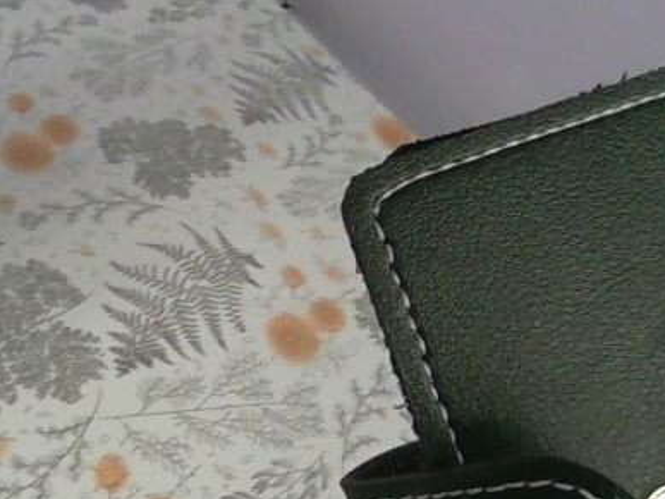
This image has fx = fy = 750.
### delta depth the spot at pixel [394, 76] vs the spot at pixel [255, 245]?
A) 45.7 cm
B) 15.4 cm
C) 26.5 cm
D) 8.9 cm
C) 26.5 cm

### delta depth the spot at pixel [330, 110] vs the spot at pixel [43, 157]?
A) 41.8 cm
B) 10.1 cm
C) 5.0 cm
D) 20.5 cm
D) 20.5 cm

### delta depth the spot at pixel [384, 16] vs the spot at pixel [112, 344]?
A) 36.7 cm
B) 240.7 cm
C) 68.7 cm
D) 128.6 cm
A) 36.7 cm

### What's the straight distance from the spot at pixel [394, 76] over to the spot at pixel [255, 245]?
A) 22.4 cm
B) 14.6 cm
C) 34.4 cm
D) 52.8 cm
C) 34.4 cm

